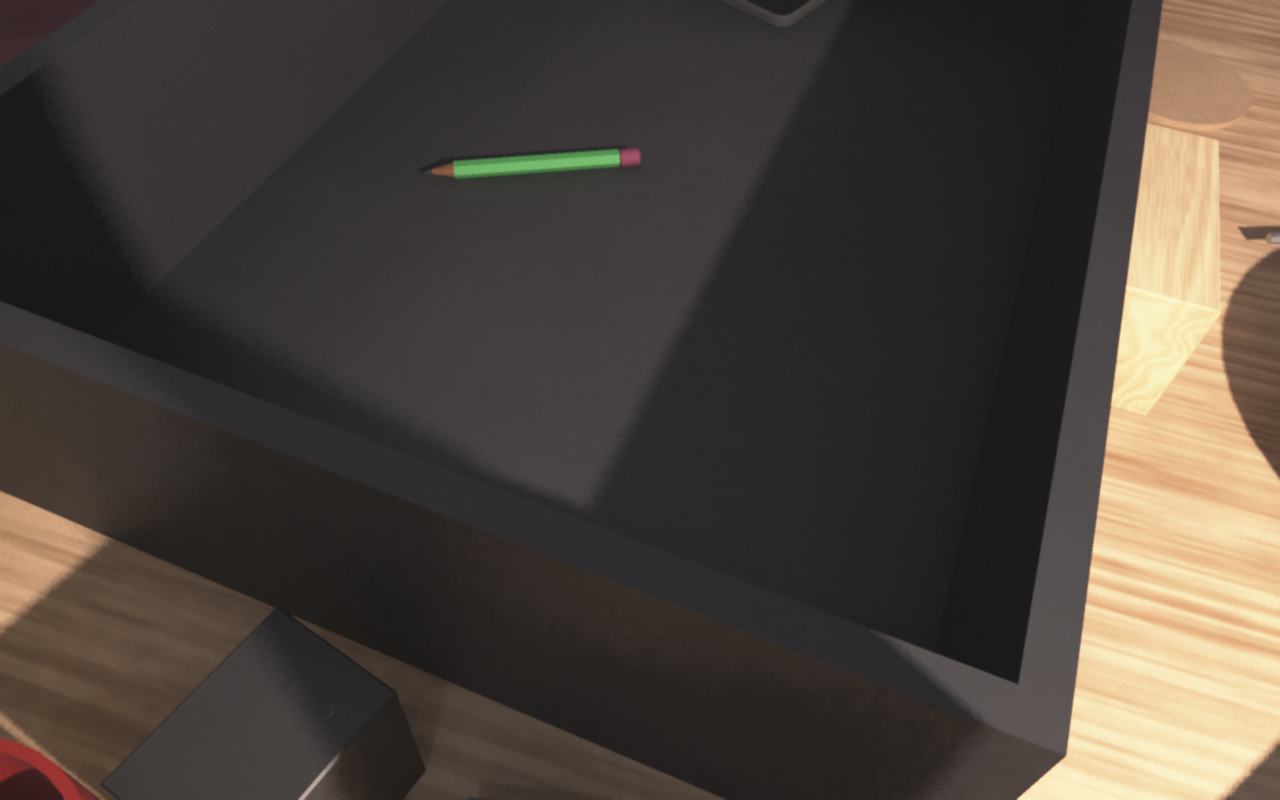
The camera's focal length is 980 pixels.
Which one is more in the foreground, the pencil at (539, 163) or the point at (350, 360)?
the point at (350, 360)
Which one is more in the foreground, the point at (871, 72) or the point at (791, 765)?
the point at (791, 765)
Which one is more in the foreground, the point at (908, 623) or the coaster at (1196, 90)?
the point at (908, 623)
